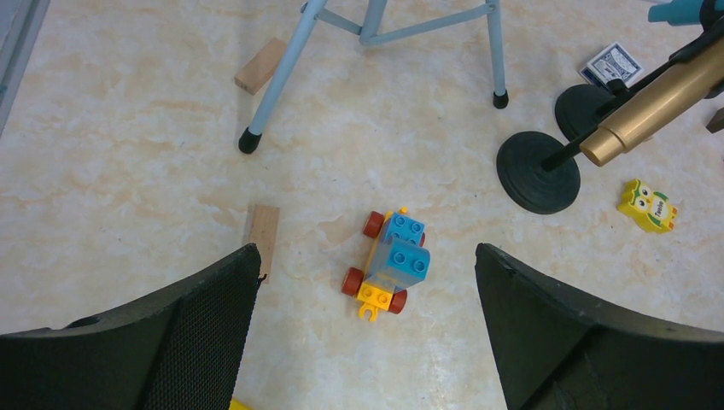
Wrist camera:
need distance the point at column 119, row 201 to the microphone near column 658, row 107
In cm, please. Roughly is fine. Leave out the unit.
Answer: 47
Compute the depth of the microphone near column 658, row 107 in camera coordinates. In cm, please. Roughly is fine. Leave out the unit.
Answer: 27
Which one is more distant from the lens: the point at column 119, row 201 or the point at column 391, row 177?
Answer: point at column 391, row 177
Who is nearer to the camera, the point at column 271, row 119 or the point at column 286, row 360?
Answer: point at column 286, row 360
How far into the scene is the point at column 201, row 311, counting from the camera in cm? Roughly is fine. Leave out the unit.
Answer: 10
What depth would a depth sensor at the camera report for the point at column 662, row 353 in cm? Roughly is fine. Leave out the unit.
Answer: 5
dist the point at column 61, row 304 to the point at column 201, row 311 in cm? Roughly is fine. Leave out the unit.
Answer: 32
